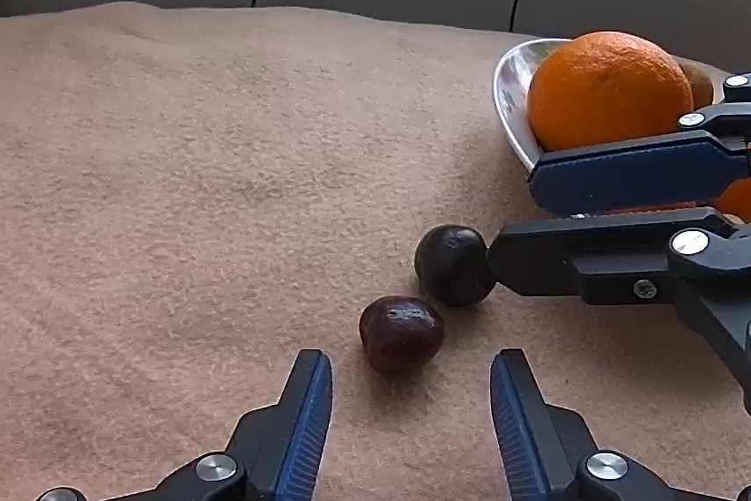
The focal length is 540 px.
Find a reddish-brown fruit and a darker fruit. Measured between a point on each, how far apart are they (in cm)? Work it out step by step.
Reddish-brown fruit: pixel (400, 332), depth ≈ 15.0 cm
Darker fruit: pixel (455, 263), depth ≈ 17.0 cm
Difference in the image plane ≈ 2.5 cm
Depth difference = 17.0 − 15.0 = 2.0 cm
Distance = √(difference in the image plane² + depth difference²) = √(2.5² + 2.0²) = 3.2 cm
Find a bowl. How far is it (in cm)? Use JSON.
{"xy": [509, 81], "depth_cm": 23.8}
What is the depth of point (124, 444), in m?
0.119
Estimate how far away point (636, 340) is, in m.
0.186
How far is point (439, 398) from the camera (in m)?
0.154
